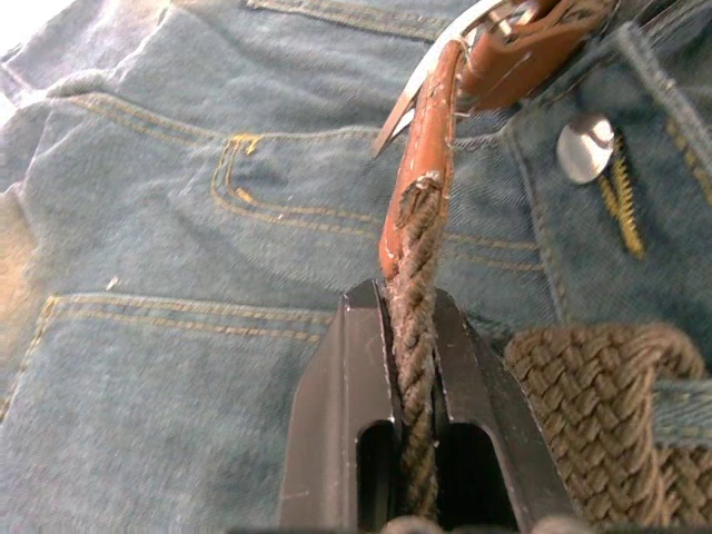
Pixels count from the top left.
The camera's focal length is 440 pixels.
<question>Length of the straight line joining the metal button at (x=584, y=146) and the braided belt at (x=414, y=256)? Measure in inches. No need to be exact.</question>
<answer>Around 3 inches.</answer>
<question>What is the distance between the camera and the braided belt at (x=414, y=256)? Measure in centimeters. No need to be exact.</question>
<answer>Roughly 7 centimeters from the viewpoint.</answer>
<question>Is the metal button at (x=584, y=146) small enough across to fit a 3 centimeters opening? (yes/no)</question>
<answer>yes</answer>
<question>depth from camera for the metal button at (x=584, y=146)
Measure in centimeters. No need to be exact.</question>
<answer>About 11 centimeters from the camera.</answer>
